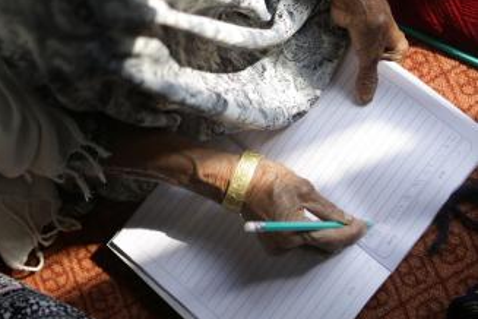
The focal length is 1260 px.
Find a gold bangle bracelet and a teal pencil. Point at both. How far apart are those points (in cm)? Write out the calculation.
Gold bangle bracelet: at (240, 180), depth ≈ 105.8 cm
Teal pencil: at (291, 226), depth ≈ 104.1 cm
Gap in the image plane ≈ 5.4 cm
Depth gap = 105.8 - 104.1 = 1.7 cm
Distance = √(gap in the image plane² + depth gap²) = √(5.4² + 1.7²) = 5.7 cm
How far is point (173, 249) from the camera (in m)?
1.11
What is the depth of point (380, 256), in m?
1.09
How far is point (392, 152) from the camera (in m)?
1.11
